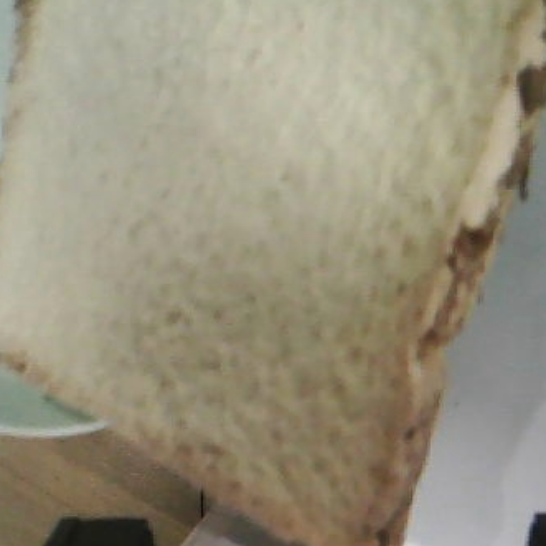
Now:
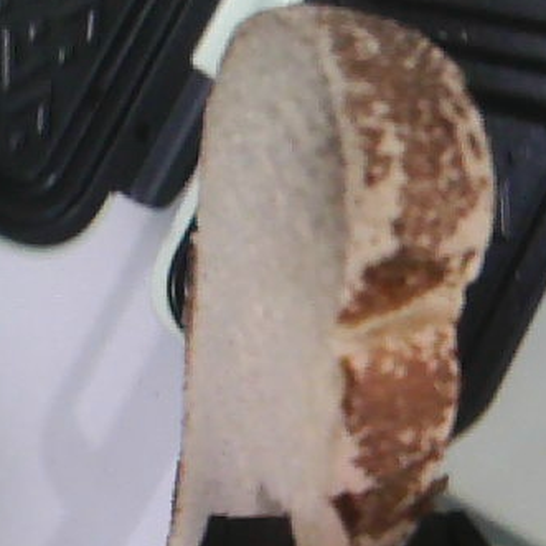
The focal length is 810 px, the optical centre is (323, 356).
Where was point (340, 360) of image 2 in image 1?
moved
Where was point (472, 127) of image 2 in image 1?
moved
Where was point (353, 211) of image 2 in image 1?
moved
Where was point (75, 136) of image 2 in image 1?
out of view
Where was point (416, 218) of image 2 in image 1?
moved
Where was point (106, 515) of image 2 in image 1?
out of view
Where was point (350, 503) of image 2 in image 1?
moved
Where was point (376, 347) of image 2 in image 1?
moved
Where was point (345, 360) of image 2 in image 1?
moved
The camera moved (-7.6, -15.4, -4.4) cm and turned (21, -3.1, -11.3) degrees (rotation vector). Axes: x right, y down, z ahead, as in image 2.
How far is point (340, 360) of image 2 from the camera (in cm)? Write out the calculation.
Match in image 1: it moved, so can't triangulate
Depth ≈ 8.9 cm
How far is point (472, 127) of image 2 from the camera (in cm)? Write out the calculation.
Match in image 1: it moved, so can't triangulate
Depth ≈ 9.1 cm
